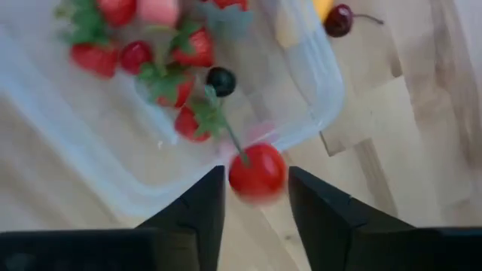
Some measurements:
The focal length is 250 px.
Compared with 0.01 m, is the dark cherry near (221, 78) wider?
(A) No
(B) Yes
B
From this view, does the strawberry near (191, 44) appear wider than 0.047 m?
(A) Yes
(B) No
B
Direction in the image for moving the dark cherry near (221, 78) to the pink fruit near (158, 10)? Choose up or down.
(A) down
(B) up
B
